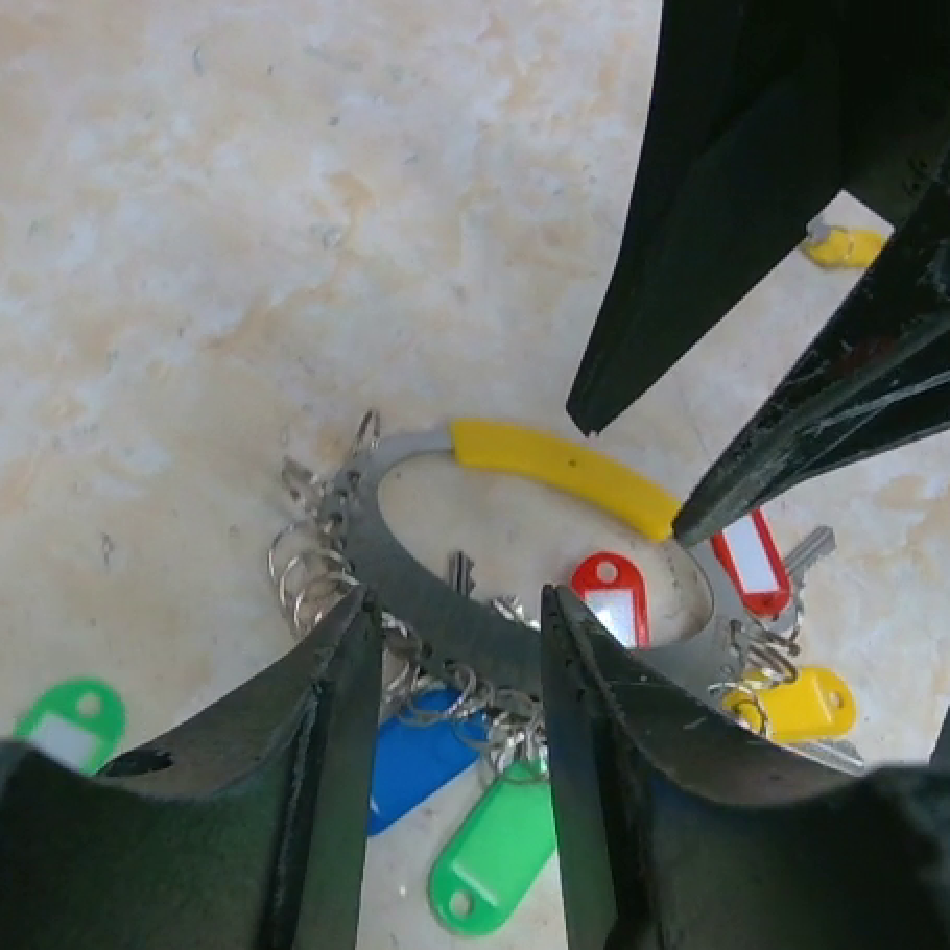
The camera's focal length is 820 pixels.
**Suppose a light puff of air blows the green tag at (504, 844) slightly toward the camera's right. Do the green tag at (504, 844) and the yellow-tagged key at (811, 708) end up closer together or further apart?**
closer together

**Suppose the yellow-tagged key at (811, 708) stays put and the green tag at (504, 844) gets nudged toward it. Seen from the camera, does the green tag at (504, 844) slide left or right?**
right

**If this image were spun half a turn, would the gripper appear left of the red tag at (606, 579)?**
no

